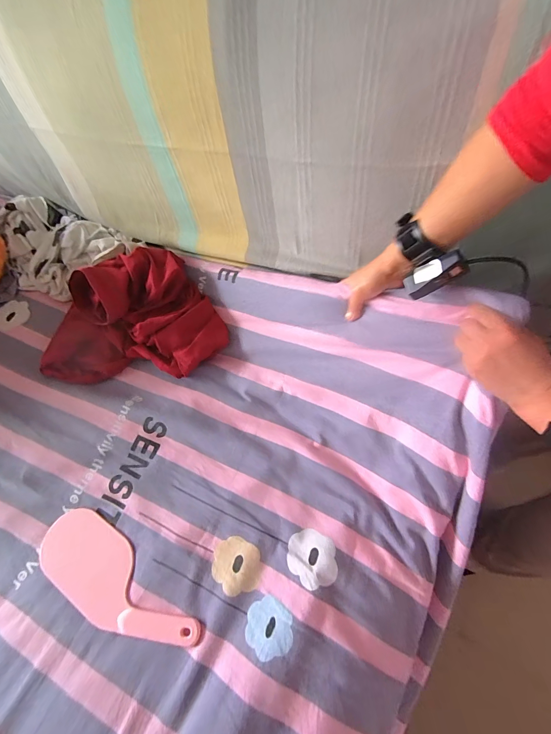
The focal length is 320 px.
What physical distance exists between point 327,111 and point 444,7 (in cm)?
13.1

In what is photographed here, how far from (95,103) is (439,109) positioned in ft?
1.607

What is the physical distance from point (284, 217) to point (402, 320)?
246 mm

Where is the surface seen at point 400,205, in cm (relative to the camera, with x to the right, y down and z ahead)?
(16.7, -21.6, 40.4)

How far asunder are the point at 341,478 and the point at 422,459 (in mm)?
125

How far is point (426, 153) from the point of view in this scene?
350mm

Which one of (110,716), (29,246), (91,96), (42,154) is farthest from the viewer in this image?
(29,246)

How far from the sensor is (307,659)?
41.1 cm

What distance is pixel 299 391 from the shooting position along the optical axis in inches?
21.24

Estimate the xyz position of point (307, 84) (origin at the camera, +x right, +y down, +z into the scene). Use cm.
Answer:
(3.7, -32.4, 34.6)

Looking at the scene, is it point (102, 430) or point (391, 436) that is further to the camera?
point (102, 430)

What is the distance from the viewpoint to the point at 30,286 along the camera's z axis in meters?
0.748

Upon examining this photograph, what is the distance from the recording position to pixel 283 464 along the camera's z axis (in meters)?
0.529

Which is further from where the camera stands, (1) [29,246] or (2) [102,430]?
(1) [29,246]

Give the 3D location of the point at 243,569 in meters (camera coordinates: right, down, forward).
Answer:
(-0.043, 0.287, 0.473)

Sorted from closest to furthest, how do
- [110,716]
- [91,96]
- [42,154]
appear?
[110,716] → [91,96] → [42,154]

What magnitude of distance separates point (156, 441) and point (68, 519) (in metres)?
0.169

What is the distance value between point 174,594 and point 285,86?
26.57 inches

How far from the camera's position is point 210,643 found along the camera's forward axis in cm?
44.3

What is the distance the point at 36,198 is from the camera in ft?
2.473

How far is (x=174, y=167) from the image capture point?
510mm

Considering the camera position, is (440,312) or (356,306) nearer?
(440,312)

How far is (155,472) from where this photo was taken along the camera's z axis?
1.803ft
